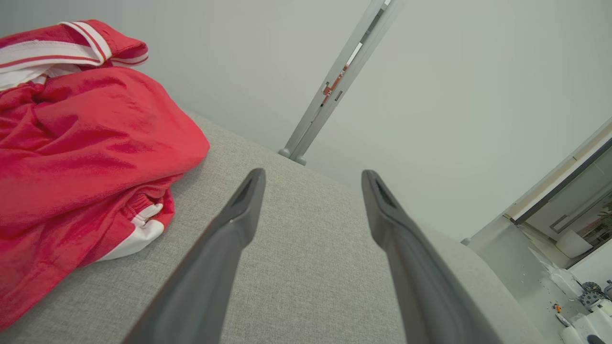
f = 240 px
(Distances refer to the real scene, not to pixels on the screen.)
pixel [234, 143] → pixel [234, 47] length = 36.5 cm
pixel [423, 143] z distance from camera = 83.2 cm
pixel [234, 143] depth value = 42.0 cm
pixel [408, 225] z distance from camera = 7.7 cm
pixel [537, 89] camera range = 75.7 cm
